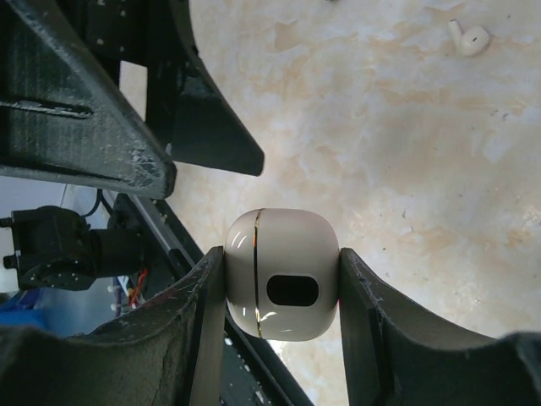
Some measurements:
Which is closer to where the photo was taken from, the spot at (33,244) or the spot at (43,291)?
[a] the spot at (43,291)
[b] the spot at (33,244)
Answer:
[b]
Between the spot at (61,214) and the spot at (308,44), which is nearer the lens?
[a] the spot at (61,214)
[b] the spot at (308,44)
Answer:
[b]
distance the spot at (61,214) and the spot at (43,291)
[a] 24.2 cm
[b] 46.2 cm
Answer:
[b]
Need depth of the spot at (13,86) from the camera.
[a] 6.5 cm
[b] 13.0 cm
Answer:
[b]
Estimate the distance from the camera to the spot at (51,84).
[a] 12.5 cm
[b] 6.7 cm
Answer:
[a]
